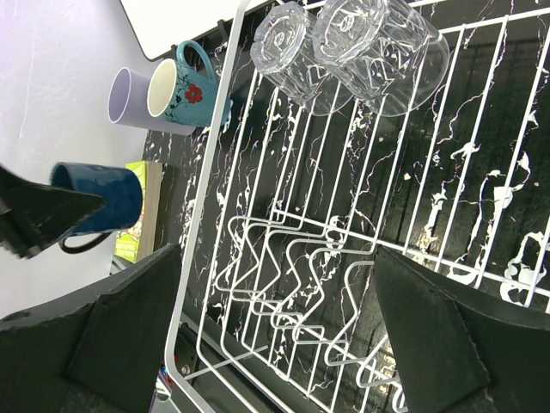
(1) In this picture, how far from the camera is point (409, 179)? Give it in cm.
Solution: Somewhere near 31.2 cm.
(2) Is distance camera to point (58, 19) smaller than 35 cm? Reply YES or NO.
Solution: NO.
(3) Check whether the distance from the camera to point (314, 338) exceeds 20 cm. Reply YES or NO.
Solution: YES.
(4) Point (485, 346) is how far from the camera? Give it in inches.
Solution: About 2.7 in.
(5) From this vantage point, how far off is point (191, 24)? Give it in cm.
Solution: About 55.4 cm from the camera.
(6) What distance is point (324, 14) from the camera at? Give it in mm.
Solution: It's about 269 mm away.
